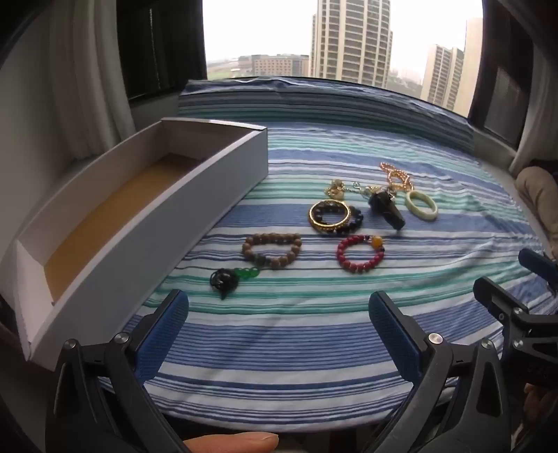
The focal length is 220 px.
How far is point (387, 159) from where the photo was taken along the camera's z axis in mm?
487

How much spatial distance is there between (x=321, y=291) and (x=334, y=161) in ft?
1.07

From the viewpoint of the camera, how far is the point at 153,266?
23.6 centimetres

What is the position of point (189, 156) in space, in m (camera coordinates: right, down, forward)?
(-0.215, -0.184, 0.476)

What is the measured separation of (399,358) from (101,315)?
0.28 meters

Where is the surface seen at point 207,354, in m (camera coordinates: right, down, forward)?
(-0.076, 0.134, 0.198)

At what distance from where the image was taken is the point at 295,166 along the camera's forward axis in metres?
0.45

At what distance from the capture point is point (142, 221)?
199mm

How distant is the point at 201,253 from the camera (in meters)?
0.29

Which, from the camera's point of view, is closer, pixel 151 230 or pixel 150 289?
pixel 151 230

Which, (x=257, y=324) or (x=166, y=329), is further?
(x=257, y=324)

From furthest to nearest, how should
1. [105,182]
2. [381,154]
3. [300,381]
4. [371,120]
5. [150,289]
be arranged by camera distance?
[371,120]
[381,154]
[105,182]
[150,289]
[300,381]

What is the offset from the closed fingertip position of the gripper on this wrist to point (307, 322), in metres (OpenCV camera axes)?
(0.034, 0.068, 0.097)

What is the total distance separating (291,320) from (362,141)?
53.4cm

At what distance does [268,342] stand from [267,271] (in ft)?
0.30

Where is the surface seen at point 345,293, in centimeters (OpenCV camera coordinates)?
(8.5, 7.8, 25.0)

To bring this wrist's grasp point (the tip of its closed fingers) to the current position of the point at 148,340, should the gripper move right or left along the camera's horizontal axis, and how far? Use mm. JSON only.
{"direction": "left", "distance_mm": 49}

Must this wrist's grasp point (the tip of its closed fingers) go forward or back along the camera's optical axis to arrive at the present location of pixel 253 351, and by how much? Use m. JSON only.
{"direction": "forward", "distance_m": 0.073}

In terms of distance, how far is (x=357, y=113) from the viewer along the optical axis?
61.8 cm

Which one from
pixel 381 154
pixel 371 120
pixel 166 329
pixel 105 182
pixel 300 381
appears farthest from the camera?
pixel 371 120

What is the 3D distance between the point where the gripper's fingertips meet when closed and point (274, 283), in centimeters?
13.5

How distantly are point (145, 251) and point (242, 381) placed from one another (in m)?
0.18

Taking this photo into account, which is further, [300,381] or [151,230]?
[151,230]

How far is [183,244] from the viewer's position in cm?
27.6

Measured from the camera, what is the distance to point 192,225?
28.0 cm

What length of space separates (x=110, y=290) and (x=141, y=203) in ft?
0.78

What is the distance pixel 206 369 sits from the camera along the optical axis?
18.5 cm
